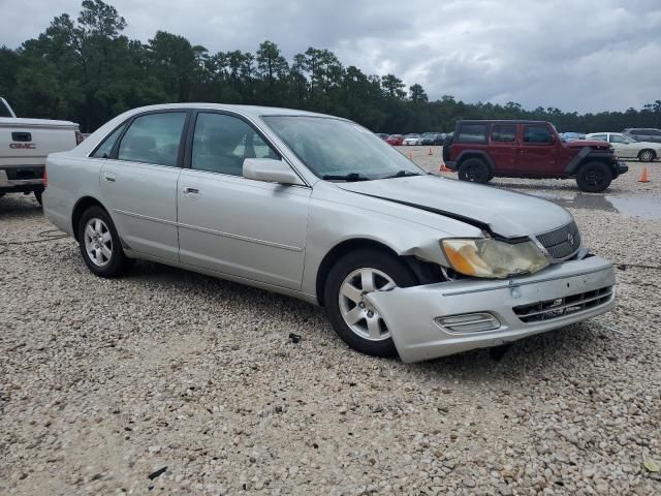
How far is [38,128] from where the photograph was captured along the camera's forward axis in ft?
26.6

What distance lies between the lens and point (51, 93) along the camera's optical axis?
55.9 meters

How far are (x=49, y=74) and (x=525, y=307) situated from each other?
68.0m

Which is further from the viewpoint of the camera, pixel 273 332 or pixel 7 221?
pixel 7 221

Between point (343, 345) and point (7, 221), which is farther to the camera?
point (7, 221)

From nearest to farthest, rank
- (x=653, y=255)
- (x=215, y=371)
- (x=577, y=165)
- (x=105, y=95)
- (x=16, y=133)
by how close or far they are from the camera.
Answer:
(x=215, y=371)
(x=653, y=255)
(x=16, y=133)
(x=577, y=165)
(x=105, y=95)

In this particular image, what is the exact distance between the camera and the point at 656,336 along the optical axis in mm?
3775

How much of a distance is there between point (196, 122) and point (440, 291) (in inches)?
99.6

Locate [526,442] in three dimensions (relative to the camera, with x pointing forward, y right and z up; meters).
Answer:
(2.53, 0.91, -0.91)

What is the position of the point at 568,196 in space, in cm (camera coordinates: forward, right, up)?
(1322, 580, 125)

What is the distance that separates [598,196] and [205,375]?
12716 mm

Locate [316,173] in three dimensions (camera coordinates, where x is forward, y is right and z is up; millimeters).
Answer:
(3695, -95, 510)

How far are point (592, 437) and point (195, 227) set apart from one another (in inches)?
116

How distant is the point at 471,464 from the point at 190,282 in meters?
3.28

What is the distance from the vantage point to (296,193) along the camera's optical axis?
361 centimetres

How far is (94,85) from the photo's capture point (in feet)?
217

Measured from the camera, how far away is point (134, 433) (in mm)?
2600

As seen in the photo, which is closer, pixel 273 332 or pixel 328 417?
pixel 328 417

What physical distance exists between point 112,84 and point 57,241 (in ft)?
218

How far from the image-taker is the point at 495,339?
2900 mm

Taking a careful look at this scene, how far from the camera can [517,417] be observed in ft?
8.98

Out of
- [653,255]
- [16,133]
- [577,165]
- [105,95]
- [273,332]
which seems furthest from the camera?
[105,95]

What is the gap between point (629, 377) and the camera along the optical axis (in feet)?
10.4
